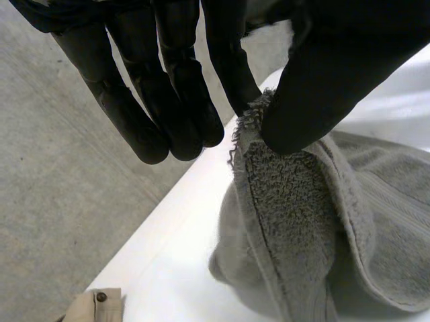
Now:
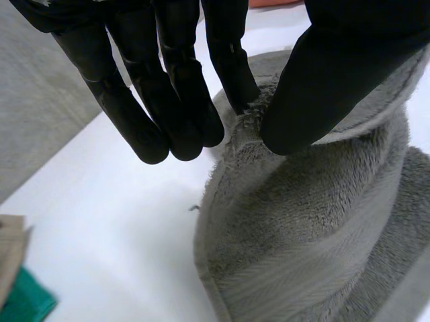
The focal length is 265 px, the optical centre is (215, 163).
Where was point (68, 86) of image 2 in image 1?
[146, 172]
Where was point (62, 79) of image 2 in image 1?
[142, 168]
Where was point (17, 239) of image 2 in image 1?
[116, 308]
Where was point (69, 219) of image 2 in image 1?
[152, 291]
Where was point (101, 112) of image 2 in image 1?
[171, 189]
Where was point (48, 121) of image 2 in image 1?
[133, 202]
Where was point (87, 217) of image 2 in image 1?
[166, 291]
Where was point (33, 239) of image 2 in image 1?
[127, 307]
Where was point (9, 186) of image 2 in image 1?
[105, 257]
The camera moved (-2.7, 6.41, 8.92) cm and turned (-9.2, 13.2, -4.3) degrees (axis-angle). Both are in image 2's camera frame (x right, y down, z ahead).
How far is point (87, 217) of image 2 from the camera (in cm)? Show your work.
Same point in image 1: (166, 291)
Lens distortion: small
Without the rotation = (166, 291) rotated by (9.2, -13.2, 4.3) degrees = (96, 243)
Parallax in y = 243 − 217 = 26 px
Pixels from centre = 243 − 163 = 80 px
Depth = (focal length × move down − pixels from centre × move ahead) ÷ parallax = (265 × 6.41 − 80 × 8.92) ÷ 26 = (1698.65 − 713.6) ÷ 26 = 985.05 ÷ 26 = 37.9 cm
